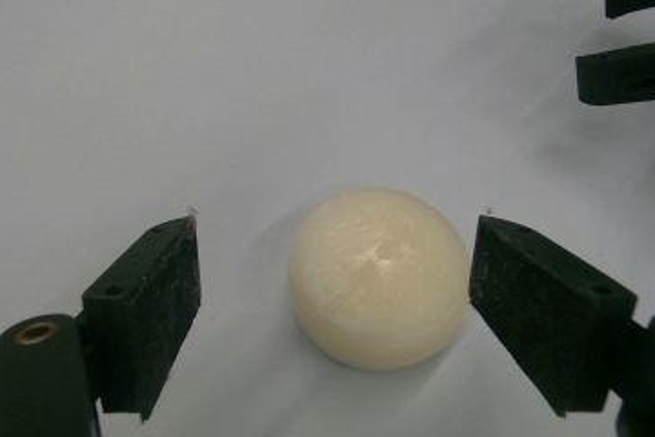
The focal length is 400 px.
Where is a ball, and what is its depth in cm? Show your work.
Pixel: (379, 277)
Opposite edges: (379, 188), (379, 370)
Size in pixels = 370 - 188 = 182 px
Actual size ≈ 6.6 cm
Distance = focal length · actual size / size in pixels = 400 · 6.6 / 182 = 14.5 cm
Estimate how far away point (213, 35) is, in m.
0.263
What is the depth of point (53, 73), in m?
0.243
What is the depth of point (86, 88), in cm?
23.6
